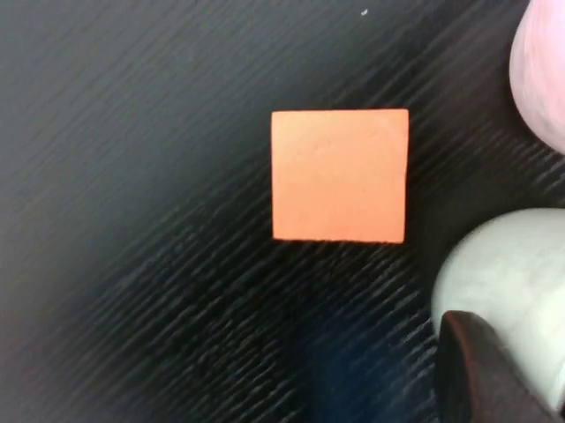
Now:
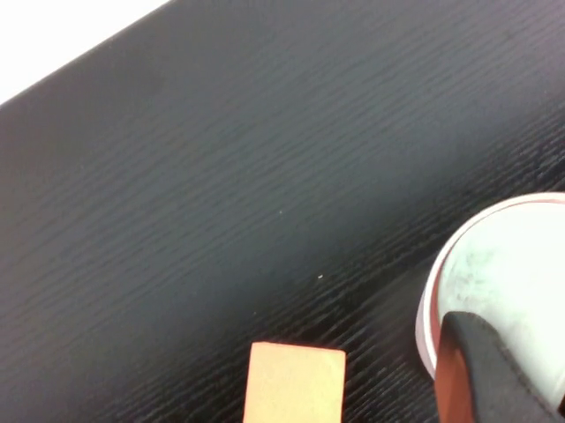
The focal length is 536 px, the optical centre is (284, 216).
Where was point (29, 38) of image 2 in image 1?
out of view
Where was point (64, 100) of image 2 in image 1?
out of view
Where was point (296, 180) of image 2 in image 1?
out of view
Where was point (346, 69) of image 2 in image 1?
out of view
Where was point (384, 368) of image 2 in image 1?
[461, 132]
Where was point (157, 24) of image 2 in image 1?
out of view
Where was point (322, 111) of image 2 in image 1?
out of view
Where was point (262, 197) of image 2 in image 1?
out of view
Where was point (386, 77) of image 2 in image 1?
out of view
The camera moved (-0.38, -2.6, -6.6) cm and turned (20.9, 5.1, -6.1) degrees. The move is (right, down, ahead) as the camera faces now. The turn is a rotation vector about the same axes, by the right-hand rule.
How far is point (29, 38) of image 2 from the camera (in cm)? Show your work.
Match in image 1: out of view, so can't triangulate
Depth by eye ≈ 30.3 cm
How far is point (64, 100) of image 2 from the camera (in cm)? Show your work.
Match in image 1: out of view, so can't triangulate
Depth by eye ≈ 30.6 cm
